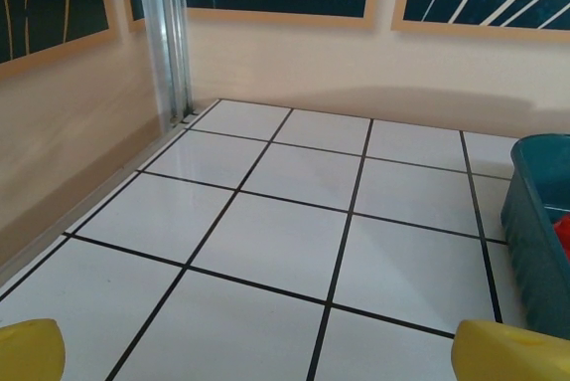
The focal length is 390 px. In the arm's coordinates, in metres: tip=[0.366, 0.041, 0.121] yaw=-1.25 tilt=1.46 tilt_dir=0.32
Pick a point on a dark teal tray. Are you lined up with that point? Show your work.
Dark teal tray: pixel (537, 199)
Where the gripper would land if lowered vertically: below the image
Offset right in the image ~ 0.164 m
Offset up in the image ~ 0.128 m
Image right, in the arm's axes = (cos(yaw), sin(yaw)) = (cos(-1.25), sin(-1.25)) = (0.315, -0.949)
Image up, in the arm's axes = (-sin(yaw), cos(yaw)) = (0.949, 0.315)
Move = offset right * image right + offset up * image up = 0.164 * (0.315, -0.949) + 0.128 * (0.949, 0.315) = (0.173, -0.115) m
Goal = tip + move = (0.366, 0.041) + (0.173, -0.115) = (0.539, -0.074) m
Length of the move = sqrt(0.173**2 + (-0.115)**2) = 0.208 m
Lined up (within 0.02 m)? 0.208 >= 0.02, so no
